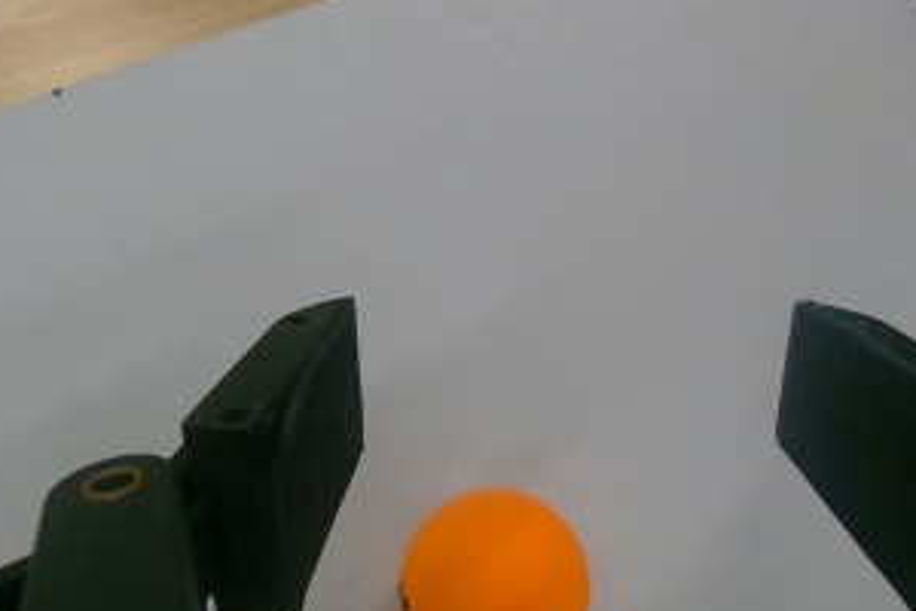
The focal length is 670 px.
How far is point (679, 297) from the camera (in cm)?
21.8
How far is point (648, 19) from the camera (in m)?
0.30
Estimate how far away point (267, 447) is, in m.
0.07
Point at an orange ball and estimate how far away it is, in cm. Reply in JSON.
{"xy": [496, 591], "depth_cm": 12.7}
